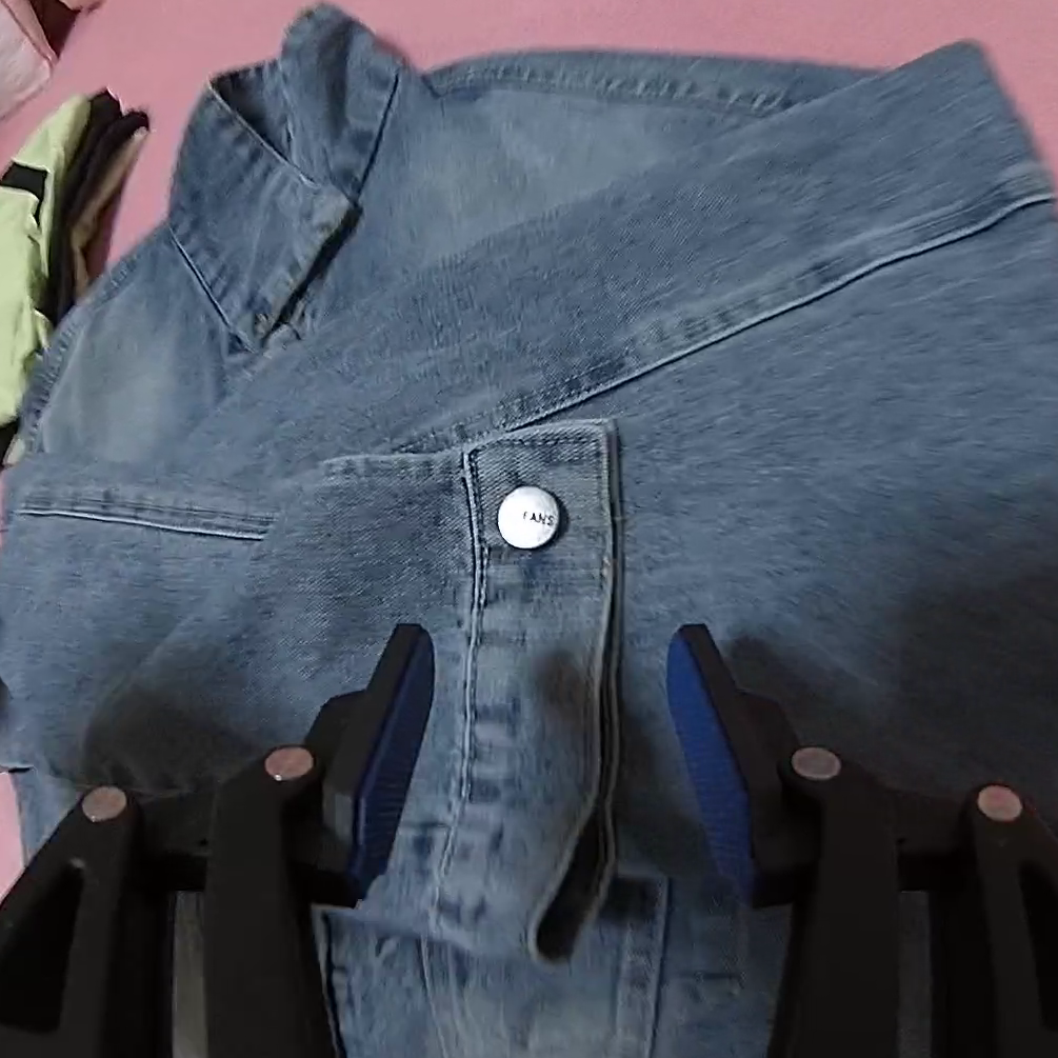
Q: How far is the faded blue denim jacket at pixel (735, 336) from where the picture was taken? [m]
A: Depth: 0.167 m.
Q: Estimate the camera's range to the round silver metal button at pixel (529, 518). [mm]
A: Roughly 174 mm from the viewpoint.
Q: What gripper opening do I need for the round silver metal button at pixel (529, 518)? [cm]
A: It measures about 1.8 cm.
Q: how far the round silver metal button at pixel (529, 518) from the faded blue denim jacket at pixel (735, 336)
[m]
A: Around 0.075 m.
